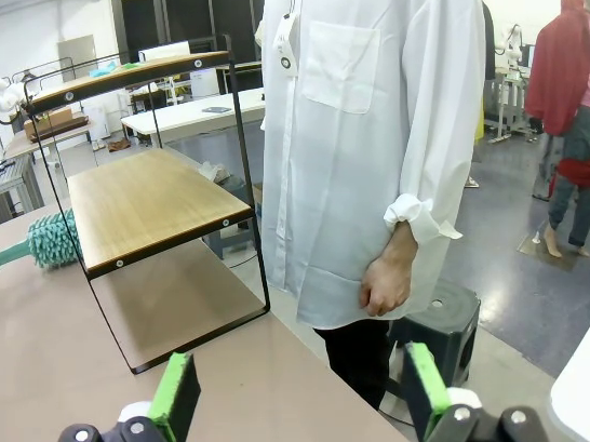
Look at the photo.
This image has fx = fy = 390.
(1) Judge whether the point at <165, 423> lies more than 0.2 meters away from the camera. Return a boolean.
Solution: False
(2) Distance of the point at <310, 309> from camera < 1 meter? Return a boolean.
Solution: True
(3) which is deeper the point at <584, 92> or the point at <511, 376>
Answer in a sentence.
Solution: That's the point at <584, 92>.
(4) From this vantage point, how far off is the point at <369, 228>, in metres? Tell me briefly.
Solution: 0.61 meters, roughly.
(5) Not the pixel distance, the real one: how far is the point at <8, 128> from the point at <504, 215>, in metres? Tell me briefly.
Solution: Looks like 3.77 meters.
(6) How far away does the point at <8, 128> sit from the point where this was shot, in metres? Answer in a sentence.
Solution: That's 2.43 meters.
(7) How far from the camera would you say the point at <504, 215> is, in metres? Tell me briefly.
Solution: 2.42 meters from the camera.
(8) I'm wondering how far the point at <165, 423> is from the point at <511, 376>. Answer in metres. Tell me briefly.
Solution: Estimated: 1.58 meters.
